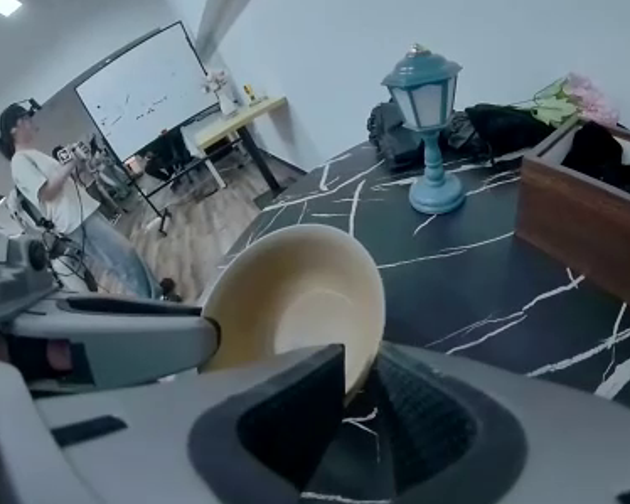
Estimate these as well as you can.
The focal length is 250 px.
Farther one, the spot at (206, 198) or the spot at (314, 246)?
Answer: the spot at (206, 198)
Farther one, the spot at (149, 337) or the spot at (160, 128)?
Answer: the spot at (160, 128)
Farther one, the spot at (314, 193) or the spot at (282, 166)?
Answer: the spot at (282, 166)
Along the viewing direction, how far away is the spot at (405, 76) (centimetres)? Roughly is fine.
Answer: about 19 centimeters
